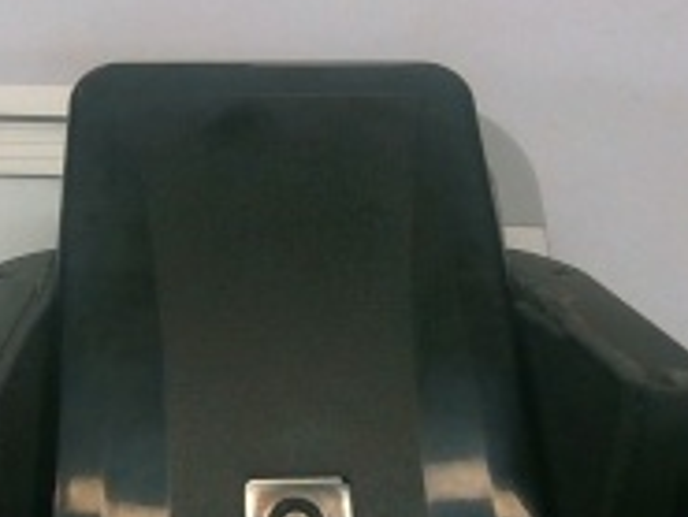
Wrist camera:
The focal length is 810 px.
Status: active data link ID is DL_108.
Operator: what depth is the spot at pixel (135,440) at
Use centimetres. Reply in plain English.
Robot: The depth is 7.2 cm.
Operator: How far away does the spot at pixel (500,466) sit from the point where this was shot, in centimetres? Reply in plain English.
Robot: That's 7.6 cm.
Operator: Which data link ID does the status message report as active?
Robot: The active data link ID is DL_108.
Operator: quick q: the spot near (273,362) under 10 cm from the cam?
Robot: yes
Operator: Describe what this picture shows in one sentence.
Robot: A large, dark, glossy panel with rounded top corners fills the middle of a slightly blurry close-up, with dark shapes on both sides and a pale grey background.
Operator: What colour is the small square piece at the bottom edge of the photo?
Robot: It is silver, with a dark round part in it.
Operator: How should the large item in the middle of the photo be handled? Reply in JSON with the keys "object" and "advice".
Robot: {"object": "dark glossy panel", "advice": "Touch it gently and keep hard edges off its shiny surface to avoid scratches."}
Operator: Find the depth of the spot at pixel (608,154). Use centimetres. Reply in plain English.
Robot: 15.9 cm from the camera.
